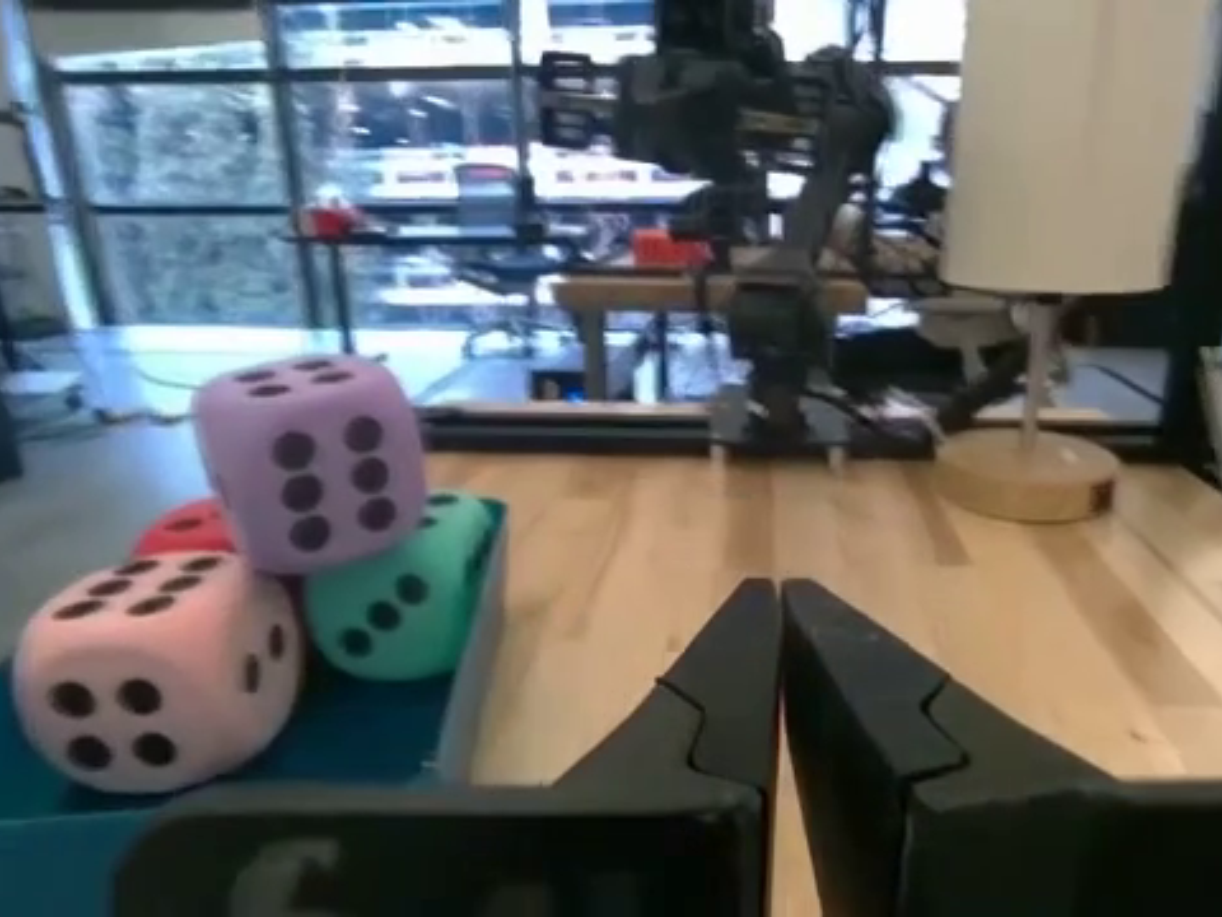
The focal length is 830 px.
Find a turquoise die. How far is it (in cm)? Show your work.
Pixel: (390, 602)
Opposite edges: (327, 659), (484, 555)
Apparent size = sqrt((484 - 327)^2 + (659 - 555)^2) = 188 px
Actual size ≈ 9.2 cm
Distance = focal length * actual size / apparent size = 830 * 9.2 / 188 = 40.6 cm
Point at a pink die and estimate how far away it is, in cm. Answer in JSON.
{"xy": [159, 653], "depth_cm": 32.0}
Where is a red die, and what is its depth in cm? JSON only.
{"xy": [192, 531], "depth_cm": 40.4}
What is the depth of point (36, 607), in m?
2.21
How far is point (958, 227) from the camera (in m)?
0.60
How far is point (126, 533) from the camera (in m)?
2.66
